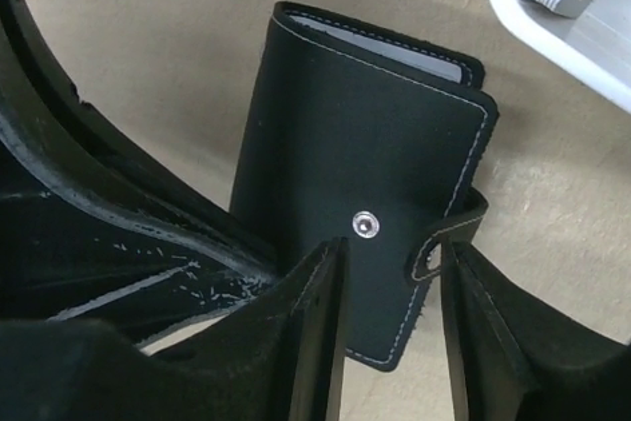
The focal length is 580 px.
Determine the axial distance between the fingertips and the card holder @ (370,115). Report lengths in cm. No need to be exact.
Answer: Around 5 centimeters to go.
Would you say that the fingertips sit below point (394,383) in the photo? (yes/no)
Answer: No.
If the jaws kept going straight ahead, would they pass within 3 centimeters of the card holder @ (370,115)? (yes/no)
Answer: Yes.
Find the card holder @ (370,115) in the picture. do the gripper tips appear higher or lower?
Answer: The gripper tips are lower in the picture.
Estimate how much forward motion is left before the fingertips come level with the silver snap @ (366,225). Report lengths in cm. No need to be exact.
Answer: Something like 3 centimeters.
